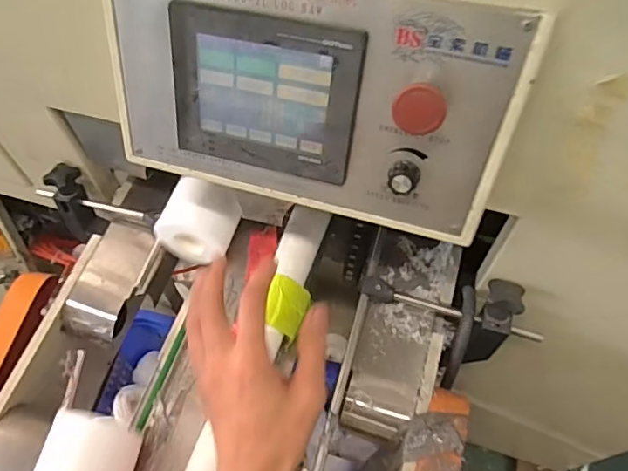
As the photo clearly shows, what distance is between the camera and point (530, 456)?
51.06 inches

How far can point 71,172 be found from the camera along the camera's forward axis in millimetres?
739

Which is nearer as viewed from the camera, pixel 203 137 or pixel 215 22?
pixel 215 22

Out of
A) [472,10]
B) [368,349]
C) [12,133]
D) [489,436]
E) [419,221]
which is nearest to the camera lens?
[472,10]

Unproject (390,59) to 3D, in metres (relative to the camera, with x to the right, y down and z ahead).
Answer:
(0.058, -0.135, 0.416)

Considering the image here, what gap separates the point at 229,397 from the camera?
0.338 meters

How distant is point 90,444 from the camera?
1.838 feet

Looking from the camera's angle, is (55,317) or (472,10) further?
(55,317)

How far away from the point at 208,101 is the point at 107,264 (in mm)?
876

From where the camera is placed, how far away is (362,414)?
63.9 cm

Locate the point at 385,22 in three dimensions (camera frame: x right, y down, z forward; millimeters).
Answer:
(52, -157, 399)

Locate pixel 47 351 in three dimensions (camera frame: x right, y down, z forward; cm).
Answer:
(-36.0, 15.7, 68.9)

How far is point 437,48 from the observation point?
39.4cm

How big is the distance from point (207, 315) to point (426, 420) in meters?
0.354

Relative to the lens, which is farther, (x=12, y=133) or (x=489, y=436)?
(x=489, y=436)

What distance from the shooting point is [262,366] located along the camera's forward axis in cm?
34.4

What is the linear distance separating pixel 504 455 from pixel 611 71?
113.7 cm

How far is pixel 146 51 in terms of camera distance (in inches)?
18.71

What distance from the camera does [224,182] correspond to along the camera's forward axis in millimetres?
522

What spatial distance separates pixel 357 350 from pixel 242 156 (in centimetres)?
29.9

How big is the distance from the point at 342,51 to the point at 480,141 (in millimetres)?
144

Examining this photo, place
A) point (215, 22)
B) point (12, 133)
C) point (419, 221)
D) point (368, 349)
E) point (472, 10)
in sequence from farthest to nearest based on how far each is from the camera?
point (12, 133), point (368, 349), point (419, 221), point (215, 22), point (472, 10)

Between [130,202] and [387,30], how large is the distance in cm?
52.5
